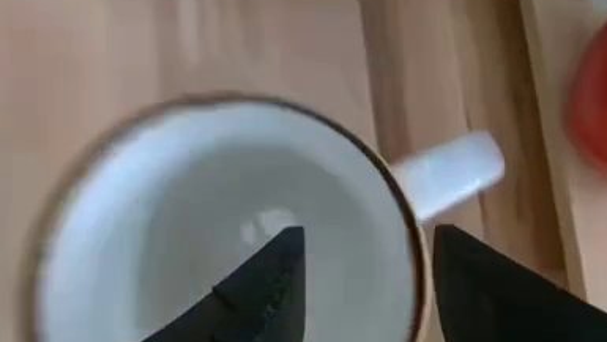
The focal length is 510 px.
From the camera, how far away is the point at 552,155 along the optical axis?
7.87 inches

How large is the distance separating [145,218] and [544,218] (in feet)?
0.605

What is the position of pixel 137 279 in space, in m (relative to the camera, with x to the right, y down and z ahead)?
(-0.042, 0.027, 0.131)

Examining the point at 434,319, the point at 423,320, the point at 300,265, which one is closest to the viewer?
the point at 300,265

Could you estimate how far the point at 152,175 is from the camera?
12.8 cm

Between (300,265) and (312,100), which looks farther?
(312,100)

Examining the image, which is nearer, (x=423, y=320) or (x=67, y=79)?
(x=423, y=320)

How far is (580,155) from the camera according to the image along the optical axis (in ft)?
0.614

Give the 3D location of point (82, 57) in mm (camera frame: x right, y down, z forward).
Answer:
(-105, -54, 247)

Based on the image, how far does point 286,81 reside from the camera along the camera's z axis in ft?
0.800

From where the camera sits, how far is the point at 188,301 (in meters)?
0.135

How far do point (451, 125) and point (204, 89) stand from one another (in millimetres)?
118

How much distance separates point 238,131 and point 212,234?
28mm

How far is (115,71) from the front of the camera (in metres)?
0.246

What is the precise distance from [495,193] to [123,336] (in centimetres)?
17.4

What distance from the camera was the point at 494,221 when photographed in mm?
235

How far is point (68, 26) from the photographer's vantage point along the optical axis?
0.816 ft

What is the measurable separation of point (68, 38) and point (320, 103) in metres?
0.125

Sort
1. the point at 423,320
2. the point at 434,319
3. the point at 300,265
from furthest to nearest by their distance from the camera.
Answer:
the point at 434,319, the point at 423,320, the point at 300,265

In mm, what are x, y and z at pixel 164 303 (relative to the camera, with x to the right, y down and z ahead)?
(-35, 34, 133)

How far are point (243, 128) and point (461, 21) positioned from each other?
164 mm

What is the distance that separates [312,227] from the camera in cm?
13.1

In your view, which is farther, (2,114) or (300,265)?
(2,114)
